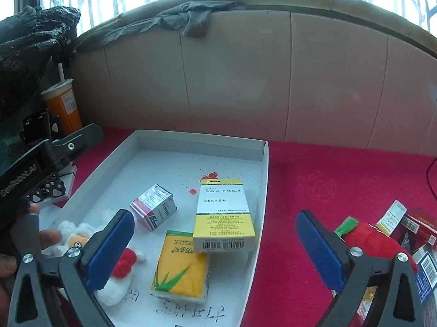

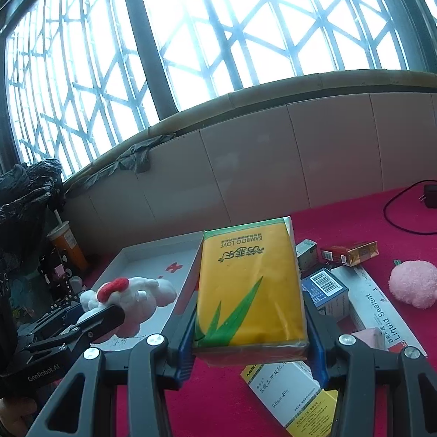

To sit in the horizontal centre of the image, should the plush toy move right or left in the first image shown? left
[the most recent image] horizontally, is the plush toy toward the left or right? left
